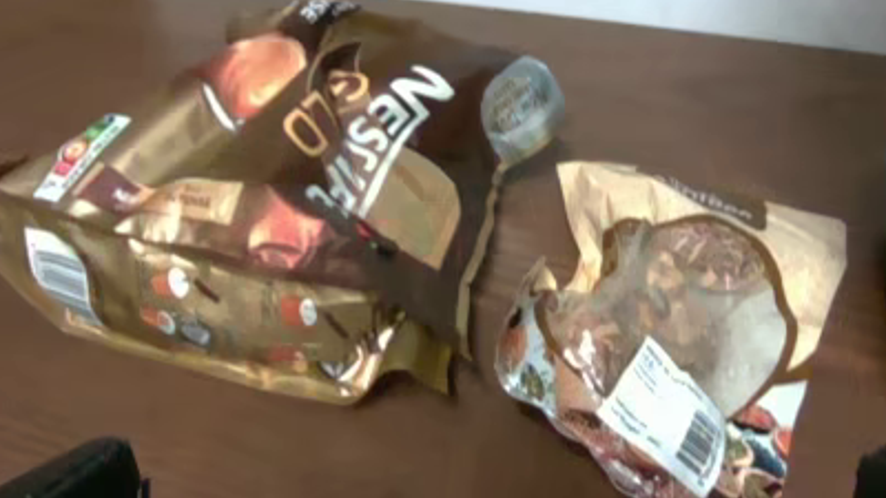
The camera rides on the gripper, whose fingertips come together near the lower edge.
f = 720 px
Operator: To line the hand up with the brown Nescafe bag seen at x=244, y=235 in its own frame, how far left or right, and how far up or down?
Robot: Left 9.5 centimetres, then down 4.9 centimetres
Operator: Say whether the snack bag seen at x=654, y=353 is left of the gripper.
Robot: No
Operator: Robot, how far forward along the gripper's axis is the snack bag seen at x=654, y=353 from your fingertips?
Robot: 15.7 centimetres
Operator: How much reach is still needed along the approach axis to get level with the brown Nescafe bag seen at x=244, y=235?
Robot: 17.1 centimetres
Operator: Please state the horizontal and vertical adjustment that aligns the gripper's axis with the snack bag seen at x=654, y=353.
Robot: Right 6.1 centimetres, then down 9.2 centimetres
